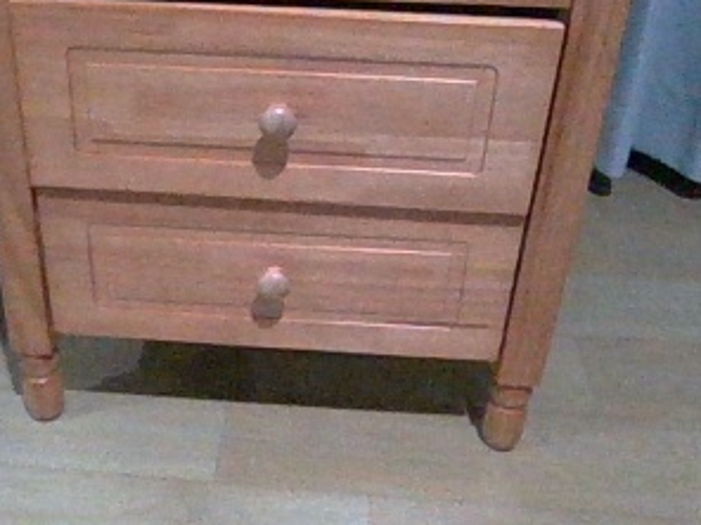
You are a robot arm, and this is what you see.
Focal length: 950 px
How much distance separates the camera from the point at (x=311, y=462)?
about 81.6 centimeters
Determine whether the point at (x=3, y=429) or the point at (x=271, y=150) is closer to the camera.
the point at (x=271, y=150)
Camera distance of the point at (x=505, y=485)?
about 81.2 centimeters
